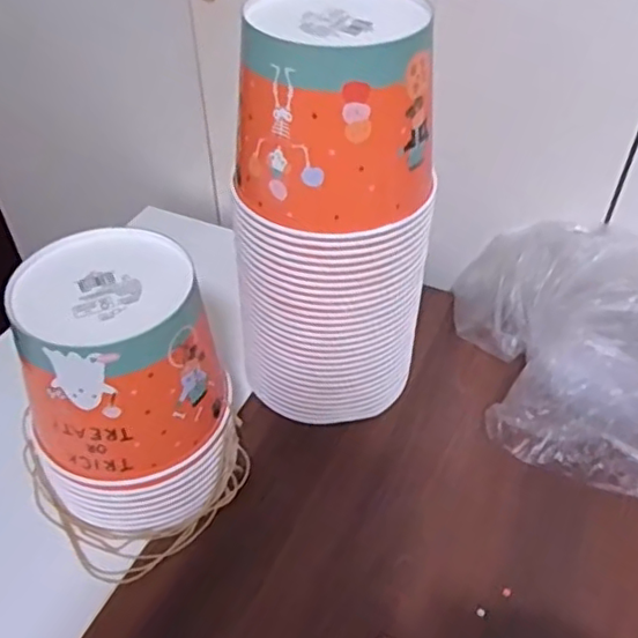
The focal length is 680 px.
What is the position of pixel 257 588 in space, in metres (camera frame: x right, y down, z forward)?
(-0.048, 0.210, 0.530)

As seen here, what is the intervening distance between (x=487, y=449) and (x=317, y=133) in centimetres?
34.0

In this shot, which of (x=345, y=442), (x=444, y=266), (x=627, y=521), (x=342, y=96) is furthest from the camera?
(x=444, y=266)

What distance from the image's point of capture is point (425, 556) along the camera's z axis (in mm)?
556

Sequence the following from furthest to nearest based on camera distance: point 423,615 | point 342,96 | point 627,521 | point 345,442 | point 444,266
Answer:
point 444,266 > point 345,442 > point 627,521 > point 423,615 > point 342,96

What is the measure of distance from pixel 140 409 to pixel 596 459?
38.3 cm

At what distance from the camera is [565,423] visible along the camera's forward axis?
1.966ft

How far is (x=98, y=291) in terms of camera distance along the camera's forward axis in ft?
1.604

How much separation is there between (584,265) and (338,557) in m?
0.341

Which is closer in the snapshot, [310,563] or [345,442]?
[310,563]

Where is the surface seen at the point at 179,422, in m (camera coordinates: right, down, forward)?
(-0.104, 0.077, 0.508)

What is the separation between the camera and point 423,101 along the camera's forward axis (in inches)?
18.78

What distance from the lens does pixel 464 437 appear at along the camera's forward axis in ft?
2.114

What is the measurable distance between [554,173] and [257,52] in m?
0.383

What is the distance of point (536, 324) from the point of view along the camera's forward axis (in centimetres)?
65.5

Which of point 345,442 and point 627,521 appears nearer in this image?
point 627,521

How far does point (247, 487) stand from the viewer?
1.943 feet

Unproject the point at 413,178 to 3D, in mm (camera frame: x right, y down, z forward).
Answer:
(69, -103, 504)

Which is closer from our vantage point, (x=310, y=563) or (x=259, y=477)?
(x=310, y=563)

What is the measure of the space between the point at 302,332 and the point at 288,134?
0.582ft

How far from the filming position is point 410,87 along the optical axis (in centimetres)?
45.9

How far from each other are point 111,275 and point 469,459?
1.162 feet

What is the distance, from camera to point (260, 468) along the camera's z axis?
610 mm
